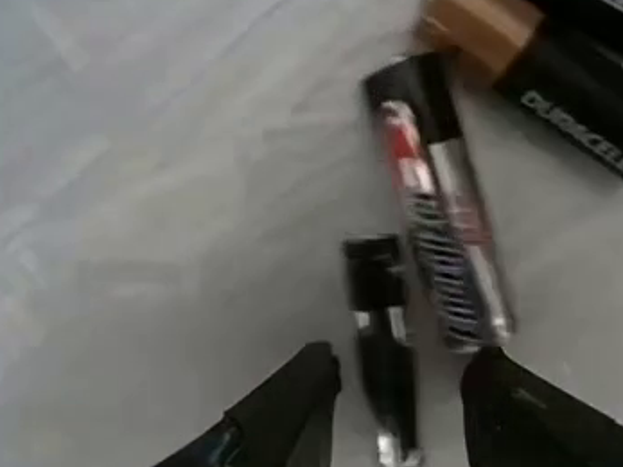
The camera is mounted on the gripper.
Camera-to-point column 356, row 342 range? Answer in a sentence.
I'd estimate 11.3 centimeters.
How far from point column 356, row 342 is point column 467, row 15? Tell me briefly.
Best guess: 6.2 centimeters.
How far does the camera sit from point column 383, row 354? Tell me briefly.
11.0 centimeters.
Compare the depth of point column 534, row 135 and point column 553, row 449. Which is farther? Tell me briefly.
Farther: point column 534, row 135
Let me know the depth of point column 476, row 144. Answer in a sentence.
The camera is 11.3 centimeters from point column 476, row 144.
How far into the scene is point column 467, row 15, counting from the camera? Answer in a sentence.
I'd say 9.9 centimeters.
